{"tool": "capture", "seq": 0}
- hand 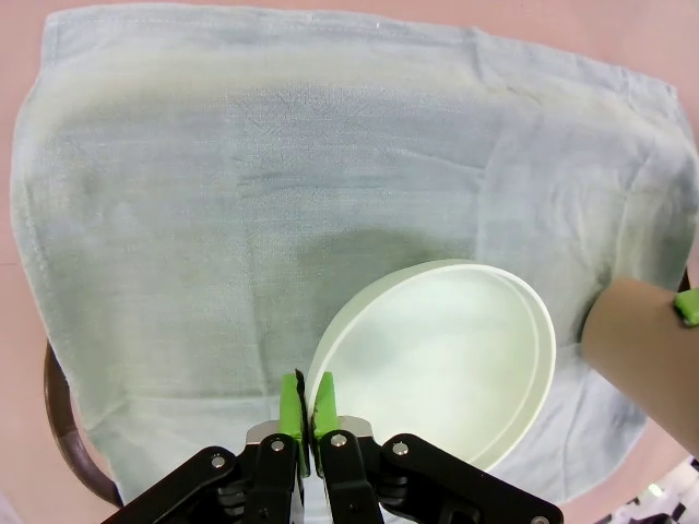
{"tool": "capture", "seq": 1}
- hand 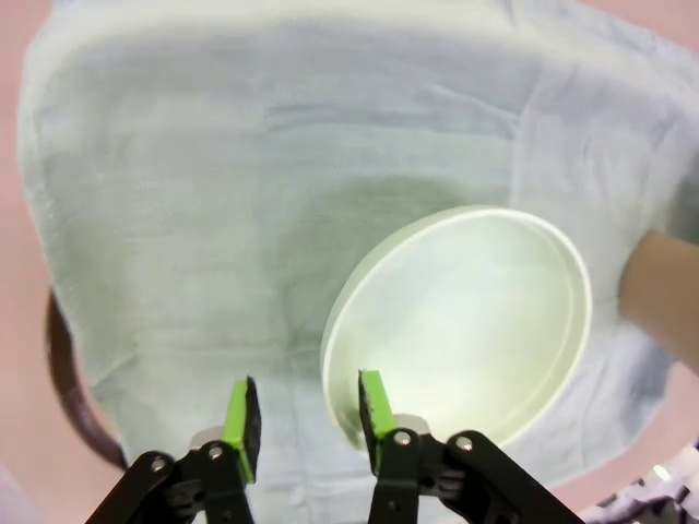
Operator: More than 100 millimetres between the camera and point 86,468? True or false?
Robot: true
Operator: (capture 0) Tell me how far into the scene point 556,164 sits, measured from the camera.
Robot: 183 millimetres
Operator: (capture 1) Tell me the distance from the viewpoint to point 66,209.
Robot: 126 millimetres
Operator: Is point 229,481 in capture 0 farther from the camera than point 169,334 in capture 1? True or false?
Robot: false
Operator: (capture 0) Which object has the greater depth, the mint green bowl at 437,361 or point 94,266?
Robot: the mint green bowl at 437,361
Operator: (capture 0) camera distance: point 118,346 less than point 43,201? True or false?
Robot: false
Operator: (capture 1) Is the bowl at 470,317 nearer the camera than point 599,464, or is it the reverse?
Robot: the bowl at 470,317
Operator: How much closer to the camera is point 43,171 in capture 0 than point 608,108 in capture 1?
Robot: 32 millimetres
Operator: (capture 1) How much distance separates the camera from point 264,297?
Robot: 170 millimetres
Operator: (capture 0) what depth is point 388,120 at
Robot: 158 millimetres
